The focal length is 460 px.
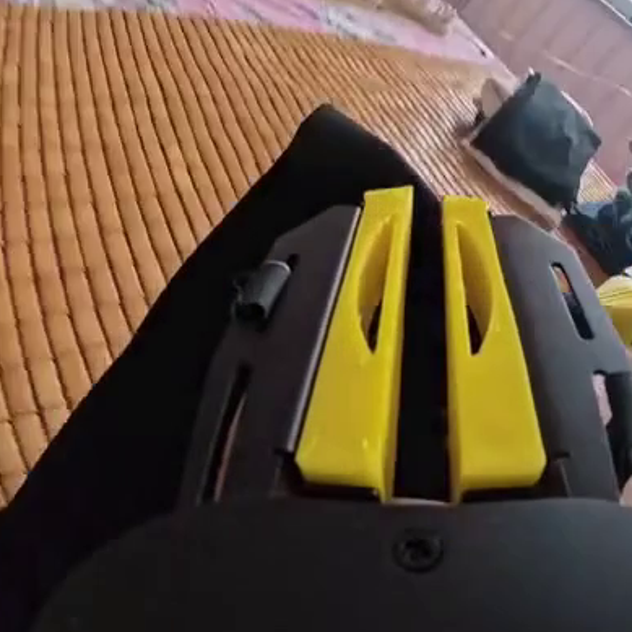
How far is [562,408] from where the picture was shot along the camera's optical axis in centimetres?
6.8

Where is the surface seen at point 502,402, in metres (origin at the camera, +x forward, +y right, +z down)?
(0.072, 0.030, 0.015)

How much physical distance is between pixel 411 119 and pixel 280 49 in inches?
11.92

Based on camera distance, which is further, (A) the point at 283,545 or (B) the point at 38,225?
(B) the point at 38,225

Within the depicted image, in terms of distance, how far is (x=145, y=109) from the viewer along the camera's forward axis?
0.569 m

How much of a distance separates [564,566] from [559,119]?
1.032 meters

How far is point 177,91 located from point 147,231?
10.28 inches

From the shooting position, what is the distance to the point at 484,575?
5.1 cm

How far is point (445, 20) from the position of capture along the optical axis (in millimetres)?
1193

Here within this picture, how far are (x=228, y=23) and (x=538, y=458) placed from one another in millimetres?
928

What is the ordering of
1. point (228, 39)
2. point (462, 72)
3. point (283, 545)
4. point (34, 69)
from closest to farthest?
1. point (283, 545)
2. point (34, 69)
3. point (228, 39)
4. point (462, 72)

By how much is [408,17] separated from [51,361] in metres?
1.363

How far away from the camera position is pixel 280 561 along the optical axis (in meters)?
0.057

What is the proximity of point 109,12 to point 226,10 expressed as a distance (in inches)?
10.11

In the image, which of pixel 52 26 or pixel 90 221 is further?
pixel 52 26

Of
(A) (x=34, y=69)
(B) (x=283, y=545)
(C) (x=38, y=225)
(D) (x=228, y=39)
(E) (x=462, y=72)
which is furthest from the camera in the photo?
(E) (x=462, y=72)

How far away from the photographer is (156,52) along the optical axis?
63.4cm

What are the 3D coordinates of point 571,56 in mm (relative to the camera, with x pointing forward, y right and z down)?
(1541, 1094, -1111)

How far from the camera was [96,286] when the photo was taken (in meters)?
0.432

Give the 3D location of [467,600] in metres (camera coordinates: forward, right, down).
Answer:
(0.049, 0.015, 0.035)

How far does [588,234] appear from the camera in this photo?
2.774ft

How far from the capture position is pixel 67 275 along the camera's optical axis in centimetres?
42.3

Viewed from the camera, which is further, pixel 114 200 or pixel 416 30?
pixel 416 30
